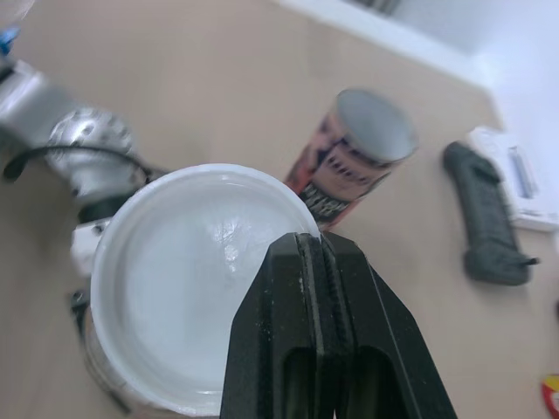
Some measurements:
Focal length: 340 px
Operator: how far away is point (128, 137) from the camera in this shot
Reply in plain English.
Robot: 26.9 centimetres.
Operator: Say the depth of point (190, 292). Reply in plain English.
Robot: Close to 10.6 centimetres.
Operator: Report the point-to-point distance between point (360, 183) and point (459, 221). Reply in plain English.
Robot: About 27.9 centimetres apart.
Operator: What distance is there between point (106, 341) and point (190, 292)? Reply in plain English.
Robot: Roughly 2.6 centimetres.
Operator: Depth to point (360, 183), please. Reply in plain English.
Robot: The camera is 26.3 centimetres from point (360, 183).
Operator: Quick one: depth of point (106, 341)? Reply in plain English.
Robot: 9.4 centimetres.
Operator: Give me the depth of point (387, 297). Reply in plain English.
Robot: That's 6.9 centimetres.
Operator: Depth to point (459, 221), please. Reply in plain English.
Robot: Somewhere near 46.9 centimetres.
